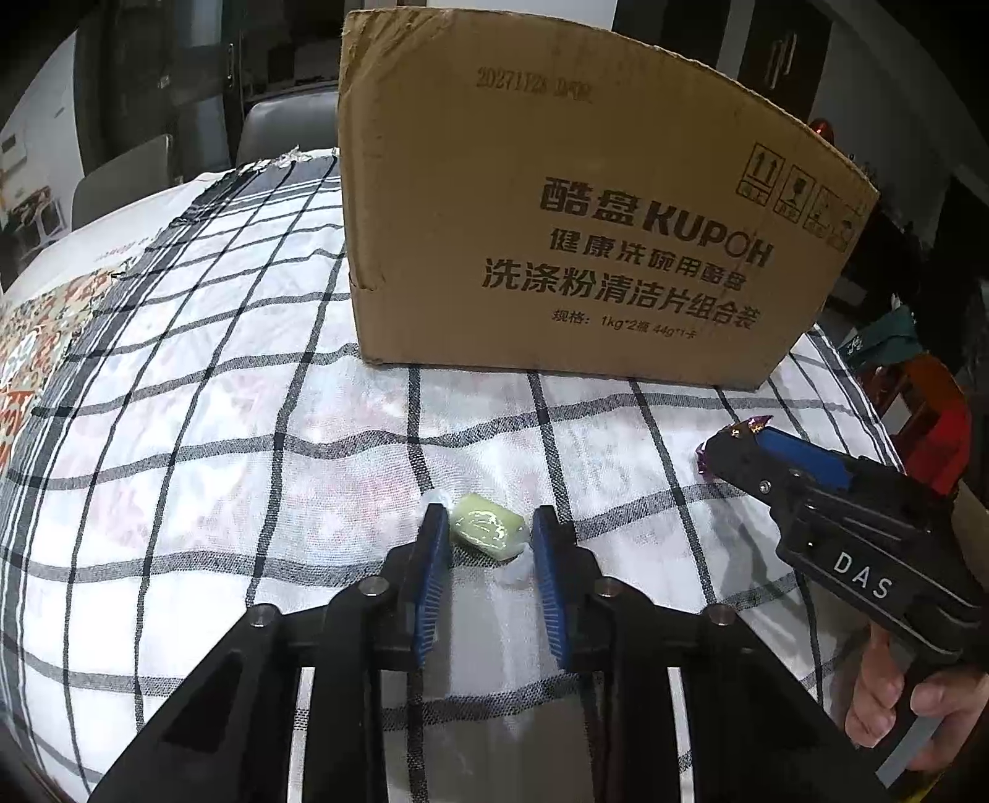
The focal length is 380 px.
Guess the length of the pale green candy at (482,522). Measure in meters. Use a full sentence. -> Along its longest axis, the pale green candy at (482,522) measures 0.028 meters.
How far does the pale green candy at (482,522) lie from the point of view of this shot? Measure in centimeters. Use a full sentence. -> Seen from the camera, the pale green candy at (482,522) lies at a depth of 12.9 centimeters.
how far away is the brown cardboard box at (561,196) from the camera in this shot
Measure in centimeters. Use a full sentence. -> From the viewpoint of this photo, the brown cardboard box at (561,196) is 10.8 centimeters away.
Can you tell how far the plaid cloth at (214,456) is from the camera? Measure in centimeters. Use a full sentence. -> The plaid cloth at (214,456) appears at a camera distance of 13.5 centimeters.
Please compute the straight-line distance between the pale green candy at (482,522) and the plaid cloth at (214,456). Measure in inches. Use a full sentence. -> The actual distance between the pale green candy at (482,522) and the plaid cloth at (214,456) is close to 4.7 inches.
